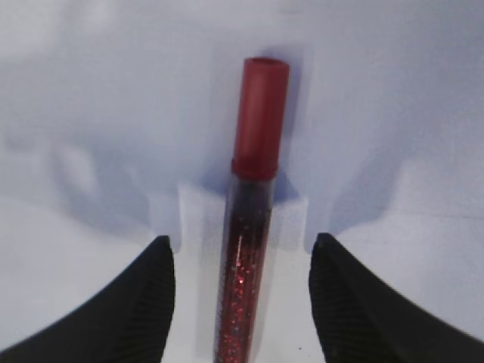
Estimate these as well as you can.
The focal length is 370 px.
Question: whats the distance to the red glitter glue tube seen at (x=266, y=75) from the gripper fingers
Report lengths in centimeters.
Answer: 5.6 cm.

